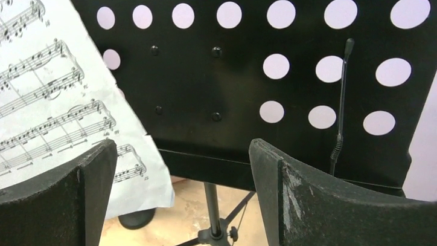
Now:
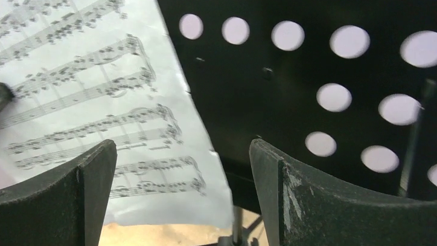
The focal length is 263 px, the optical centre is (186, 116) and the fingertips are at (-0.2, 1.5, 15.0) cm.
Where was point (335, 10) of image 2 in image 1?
out of view
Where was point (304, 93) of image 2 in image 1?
[251, 66]
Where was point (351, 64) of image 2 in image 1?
[286, 34]
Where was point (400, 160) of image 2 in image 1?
[336, 114]
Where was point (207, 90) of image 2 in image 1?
[166, 76]
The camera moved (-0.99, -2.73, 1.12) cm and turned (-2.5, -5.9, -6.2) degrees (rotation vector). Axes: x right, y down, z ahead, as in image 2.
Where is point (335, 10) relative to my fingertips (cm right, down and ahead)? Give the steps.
Same point in image 1: out of view, so can't triangulate
Depth ~ 18.0 cm
Right of the camera ~ 10.3 cm
Down from the camera ~ -7.4 cm
Offset = (right, down, depth) - fingertips = (10.3, -7.4, 18.0) - (-0.2, 1.5, 15.0) = (10.5, -8.9, 3.0) cm
Would the fingertips close on that exact spot? no
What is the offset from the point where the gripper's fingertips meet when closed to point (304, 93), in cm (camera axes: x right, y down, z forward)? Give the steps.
Same point in image 1: (251, 66)
Lens distortion: small
Corrected for the turn = (251, 66) rotated by (2.5, 5.9, 6.2) degrees = (287, 61)
Parallax in y = 61 - 93 = -32 px
Pixels from centre = 61 - 116 = -55 px
Depth = (focal length * move down - pixels from centre * move ahead) / parallax = (263 * (-2.73) - (-55) * 1.12) / (-32) = (-717.99 - (-61.6)) / (-32) = -656.39 / (-32) = 20.5 cm
Right of the camera = (x - centre x) * depth / focal length = (304 - 186) * 20.5 / 263 = 9.2 cm
Down from the camera = (y - centre y) * depth / focal length = (93 - 116) * 20.5 / 263 = -1.8 cm
Offset = (right, down, depth) - fingertips = (9.2, -1.8, 20.5) - (-0.2, 1.5, 15.0) = (9.4, -3.3, 5.5) cm
Would the fingertips close on that exact spot? no
